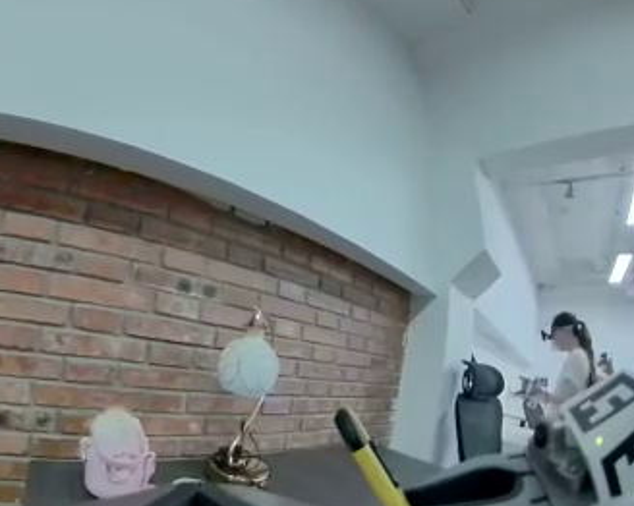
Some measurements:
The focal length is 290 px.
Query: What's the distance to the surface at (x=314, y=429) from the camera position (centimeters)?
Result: 89.1
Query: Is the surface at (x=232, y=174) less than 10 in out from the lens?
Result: no
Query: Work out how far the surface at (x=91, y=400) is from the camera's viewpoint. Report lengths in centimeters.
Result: 41.8
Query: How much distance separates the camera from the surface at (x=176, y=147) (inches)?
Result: 22.0
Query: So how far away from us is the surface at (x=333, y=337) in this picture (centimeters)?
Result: 102.4
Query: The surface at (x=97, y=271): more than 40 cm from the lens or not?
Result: yes
